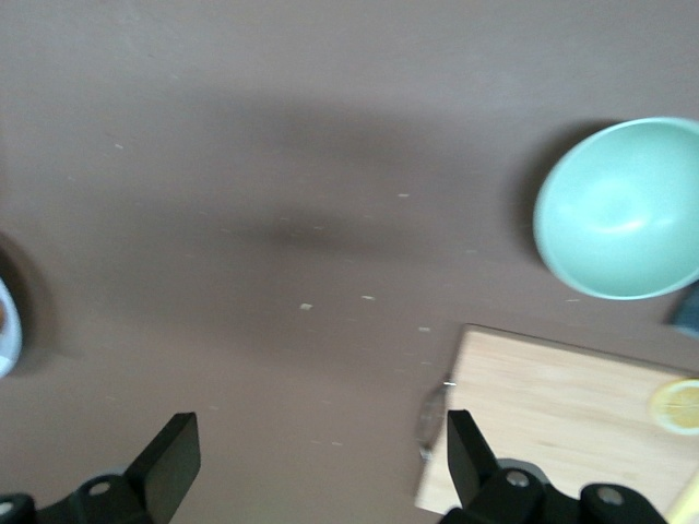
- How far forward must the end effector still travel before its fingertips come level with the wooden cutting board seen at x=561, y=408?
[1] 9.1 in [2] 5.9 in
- [1] 9.1 in
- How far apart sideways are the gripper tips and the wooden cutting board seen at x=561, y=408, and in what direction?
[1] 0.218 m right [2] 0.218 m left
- [1] 0.218 m right
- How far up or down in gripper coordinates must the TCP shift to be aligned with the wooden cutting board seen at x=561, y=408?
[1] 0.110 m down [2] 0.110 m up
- [1] 0.110 m down
